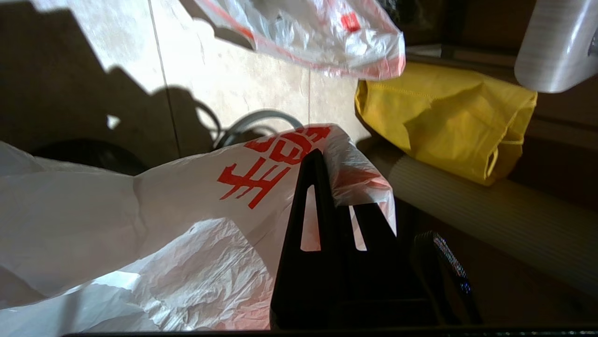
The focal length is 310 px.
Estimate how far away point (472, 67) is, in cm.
58.3
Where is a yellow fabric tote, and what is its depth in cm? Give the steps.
Location: (448, 121)
Opposite edges: (357, 86), (523, 143)
Apparent size = √((523 − 357)² + (143 − 86)²) = 176 px
Actual size ≈ 36.7 cm
Depth = focal length × actual size ÷ apparent size = 310 × 36.7 ÷ 176 = 64.6 cm
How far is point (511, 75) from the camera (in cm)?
54.4
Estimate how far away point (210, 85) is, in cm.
52.0
